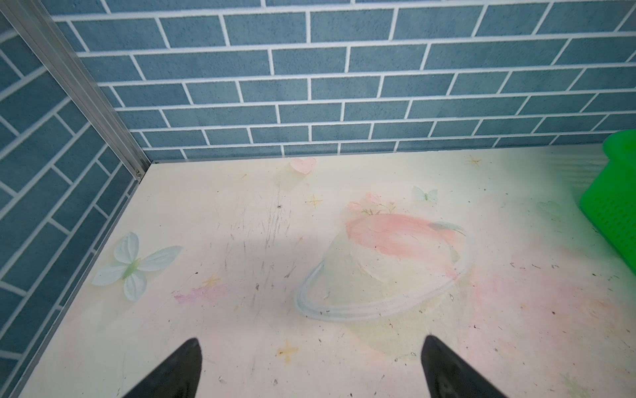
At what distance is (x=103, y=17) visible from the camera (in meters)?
0.310

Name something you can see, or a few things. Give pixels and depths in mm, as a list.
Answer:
- blue brick wall (344, 86): 383 mm

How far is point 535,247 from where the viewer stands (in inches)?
12.70

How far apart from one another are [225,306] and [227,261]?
2.41 inches

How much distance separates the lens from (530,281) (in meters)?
0.295

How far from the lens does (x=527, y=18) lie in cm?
32.1

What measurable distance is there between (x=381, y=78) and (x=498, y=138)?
11.82 inches

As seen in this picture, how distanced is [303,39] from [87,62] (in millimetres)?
339

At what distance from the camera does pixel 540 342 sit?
254mm

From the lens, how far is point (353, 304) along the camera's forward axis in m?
0.284

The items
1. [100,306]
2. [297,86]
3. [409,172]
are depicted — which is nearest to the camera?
[100,306]

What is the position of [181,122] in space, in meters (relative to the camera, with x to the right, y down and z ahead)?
(-0.246, -0.170, 0.427)

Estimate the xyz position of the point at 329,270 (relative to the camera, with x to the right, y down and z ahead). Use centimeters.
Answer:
(2.8, 7.0, 31.1)

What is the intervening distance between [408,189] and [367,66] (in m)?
0.203

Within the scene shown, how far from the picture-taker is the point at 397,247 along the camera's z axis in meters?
0.329

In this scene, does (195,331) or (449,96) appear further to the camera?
(449,96)

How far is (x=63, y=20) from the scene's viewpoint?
1.023 feet
